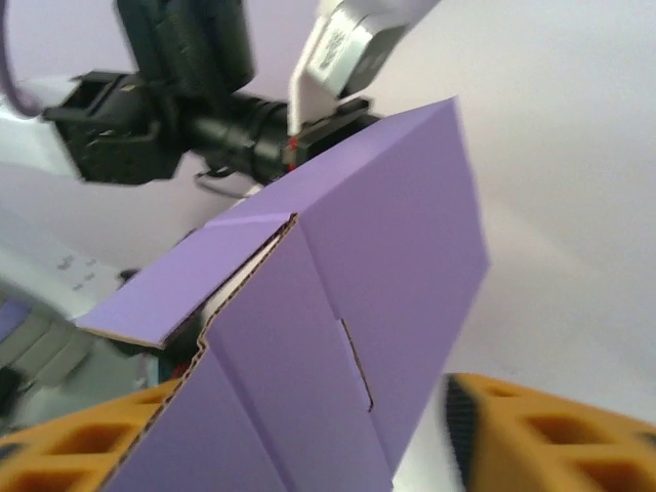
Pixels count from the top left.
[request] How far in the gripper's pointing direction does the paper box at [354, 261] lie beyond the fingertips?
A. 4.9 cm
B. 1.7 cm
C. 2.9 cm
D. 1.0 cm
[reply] A.
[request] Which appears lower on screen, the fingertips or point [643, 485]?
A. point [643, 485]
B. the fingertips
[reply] A.
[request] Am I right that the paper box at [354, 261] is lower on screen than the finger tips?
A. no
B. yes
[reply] A.
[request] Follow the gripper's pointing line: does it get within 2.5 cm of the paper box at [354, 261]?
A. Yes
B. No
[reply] A.
